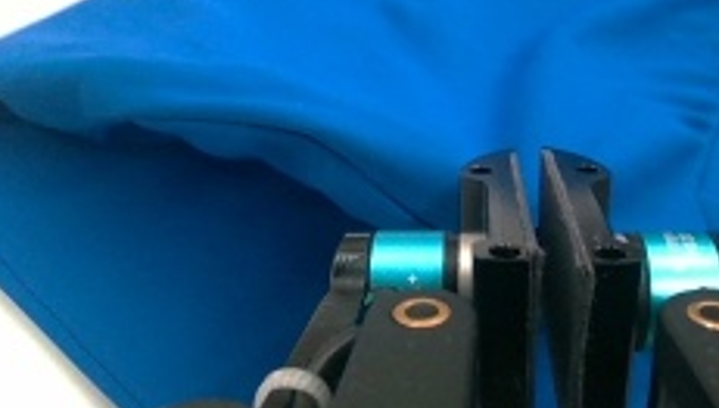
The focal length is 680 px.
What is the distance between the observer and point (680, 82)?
0.202m

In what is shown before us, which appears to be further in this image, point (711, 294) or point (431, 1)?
point (431, 1)

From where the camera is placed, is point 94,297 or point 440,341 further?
point 94,297

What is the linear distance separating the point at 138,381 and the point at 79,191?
0.055 m

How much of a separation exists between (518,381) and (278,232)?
0.111m

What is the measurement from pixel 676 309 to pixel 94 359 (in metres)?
0.138

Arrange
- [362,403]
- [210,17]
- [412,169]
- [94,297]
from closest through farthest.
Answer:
[362,403], [412,169], [94,297], [210,17]

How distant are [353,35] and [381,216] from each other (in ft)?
0.230

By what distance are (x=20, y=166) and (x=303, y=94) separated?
0.262ft

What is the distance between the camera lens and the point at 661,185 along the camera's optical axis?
0.177m

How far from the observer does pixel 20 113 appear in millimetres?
187

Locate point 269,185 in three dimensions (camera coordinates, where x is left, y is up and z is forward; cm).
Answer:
(2.4, 0.5, 19.1)

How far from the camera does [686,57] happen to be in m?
0.210

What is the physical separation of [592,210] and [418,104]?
4.36 inches

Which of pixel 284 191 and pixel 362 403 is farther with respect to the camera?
pixel 284 191

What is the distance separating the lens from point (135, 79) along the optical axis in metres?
0.170

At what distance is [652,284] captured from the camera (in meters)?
0.080

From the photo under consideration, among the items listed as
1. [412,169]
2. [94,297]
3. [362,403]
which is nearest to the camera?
[362,403]

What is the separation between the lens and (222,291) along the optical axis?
179 mm

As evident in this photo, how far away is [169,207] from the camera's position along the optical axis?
0.621 feet

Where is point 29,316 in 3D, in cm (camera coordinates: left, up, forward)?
(7.7, -2.7, 17.4)

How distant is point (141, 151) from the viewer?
19.4cm

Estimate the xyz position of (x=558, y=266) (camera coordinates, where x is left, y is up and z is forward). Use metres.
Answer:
(-0.028, -0.009, 0.091)
